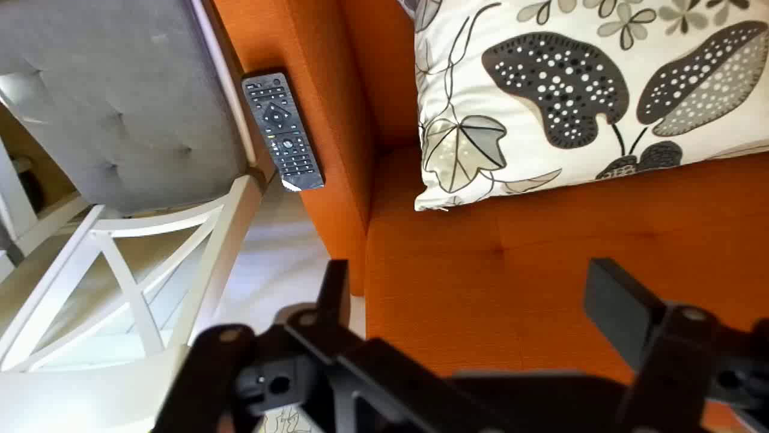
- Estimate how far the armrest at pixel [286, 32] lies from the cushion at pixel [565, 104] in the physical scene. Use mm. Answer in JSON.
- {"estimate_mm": 313}
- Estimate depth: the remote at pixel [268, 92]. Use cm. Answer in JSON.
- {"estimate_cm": 49.2}
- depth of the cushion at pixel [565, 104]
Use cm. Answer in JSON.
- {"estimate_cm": 48.1}
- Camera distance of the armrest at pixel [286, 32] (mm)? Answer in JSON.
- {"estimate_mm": 481}
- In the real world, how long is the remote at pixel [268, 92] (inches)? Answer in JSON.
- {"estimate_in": 6.1}
